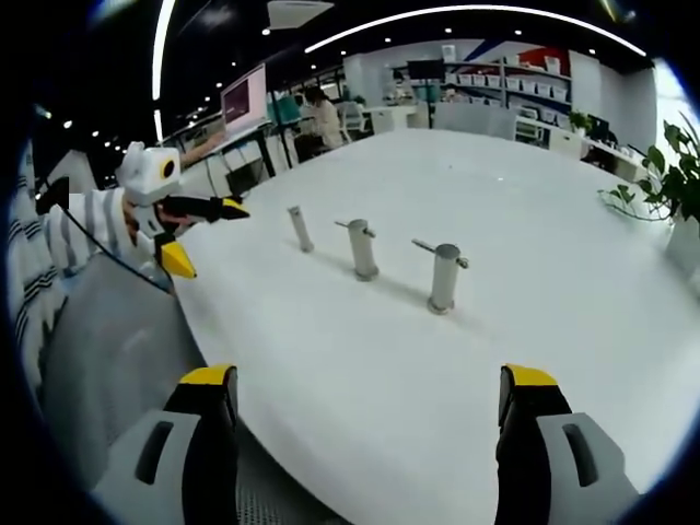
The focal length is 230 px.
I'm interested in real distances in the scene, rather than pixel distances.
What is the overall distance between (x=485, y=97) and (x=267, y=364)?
5383 mm

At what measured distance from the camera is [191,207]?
254mm

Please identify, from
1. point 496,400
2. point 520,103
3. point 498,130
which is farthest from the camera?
point 520,103

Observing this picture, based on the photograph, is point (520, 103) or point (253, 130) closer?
point (253, 130)

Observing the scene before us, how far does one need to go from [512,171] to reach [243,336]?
0.632m

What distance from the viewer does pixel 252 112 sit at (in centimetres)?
65.3

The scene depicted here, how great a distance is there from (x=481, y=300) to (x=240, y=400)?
24.2 cm

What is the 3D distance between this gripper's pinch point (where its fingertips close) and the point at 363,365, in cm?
5.2

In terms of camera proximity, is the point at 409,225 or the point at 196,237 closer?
the point at 409,225

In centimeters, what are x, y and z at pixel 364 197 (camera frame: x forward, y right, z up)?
(41.1, 0.6, 12.7)

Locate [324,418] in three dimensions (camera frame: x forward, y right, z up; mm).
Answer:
(144, -28, -112)

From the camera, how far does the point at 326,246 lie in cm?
30.9

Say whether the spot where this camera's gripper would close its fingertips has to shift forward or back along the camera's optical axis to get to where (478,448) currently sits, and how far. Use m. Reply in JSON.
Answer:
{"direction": "back", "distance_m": 0.020}

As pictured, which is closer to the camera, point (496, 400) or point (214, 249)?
point (496, 400)

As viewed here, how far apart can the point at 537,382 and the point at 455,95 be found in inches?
215.72

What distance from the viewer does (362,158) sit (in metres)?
0.639

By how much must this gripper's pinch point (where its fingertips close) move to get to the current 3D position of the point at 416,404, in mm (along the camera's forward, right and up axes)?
(18, 36, -38)

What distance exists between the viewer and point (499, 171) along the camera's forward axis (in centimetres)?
45.4

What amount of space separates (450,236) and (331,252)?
155mm

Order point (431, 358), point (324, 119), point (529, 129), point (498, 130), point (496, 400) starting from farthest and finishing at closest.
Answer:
point (529, 129) > point (324, 119) > point (498, 130) > point (431, 358) > point (496, 400)

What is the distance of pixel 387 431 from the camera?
131 millimetres

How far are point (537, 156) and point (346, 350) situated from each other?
84.5 cm

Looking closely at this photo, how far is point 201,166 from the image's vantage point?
1538mm

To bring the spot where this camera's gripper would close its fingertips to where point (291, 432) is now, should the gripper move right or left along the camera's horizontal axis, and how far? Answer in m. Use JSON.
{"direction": "left", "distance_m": 0.057}

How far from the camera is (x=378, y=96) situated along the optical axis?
14.486ft

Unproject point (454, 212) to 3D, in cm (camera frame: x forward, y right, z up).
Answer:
(32.7, 14.1, 8.2)

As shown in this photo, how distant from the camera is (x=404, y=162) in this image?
54.7 cm
